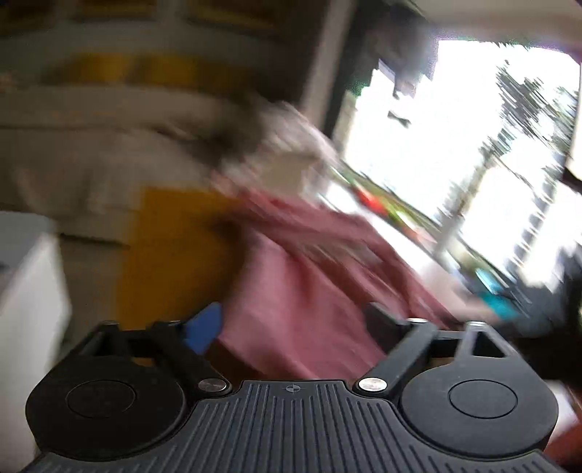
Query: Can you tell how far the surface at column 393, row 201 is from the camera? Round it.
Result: Roughly 298 centimeters.
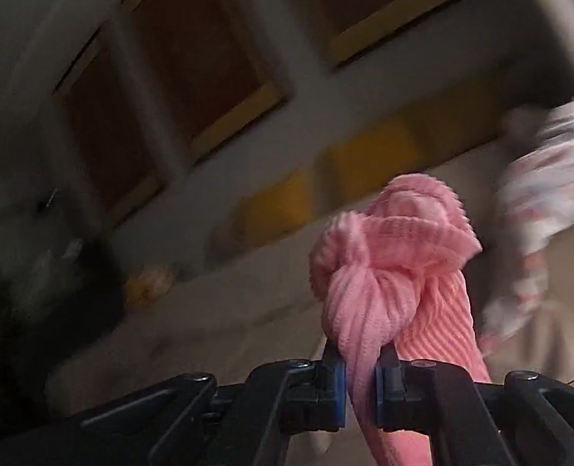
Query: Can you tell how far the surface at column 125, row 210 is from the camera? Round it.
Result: Roughly 265 centimeters.
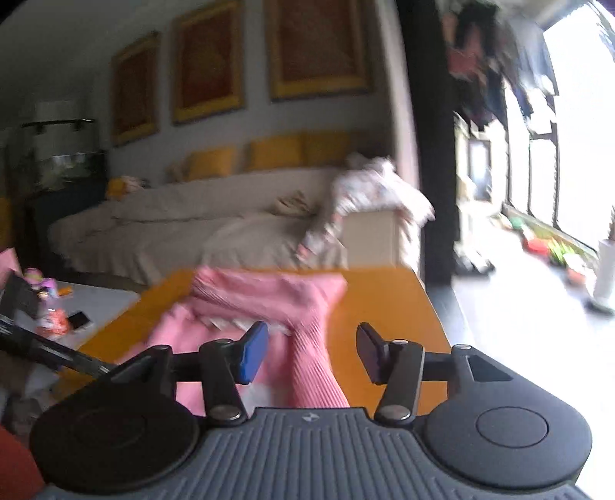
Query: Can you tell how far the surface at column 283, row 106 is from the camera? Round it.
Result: Roughly 177 centimeters.
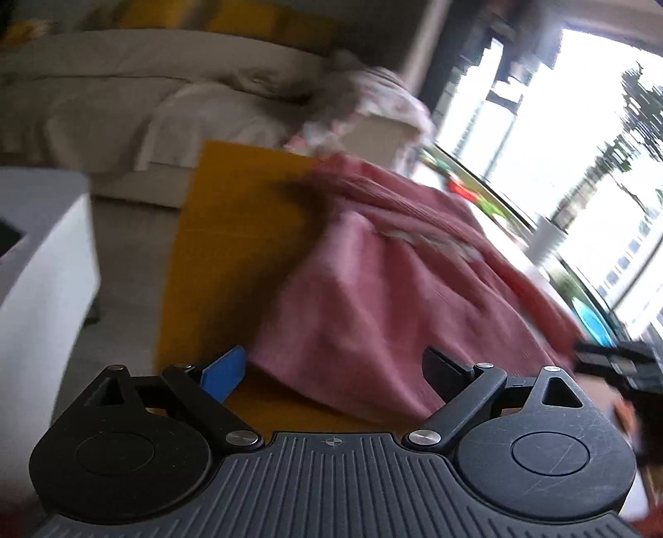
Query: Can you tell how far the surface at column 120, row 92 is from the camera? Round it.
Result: Roughly 81 centimeters.
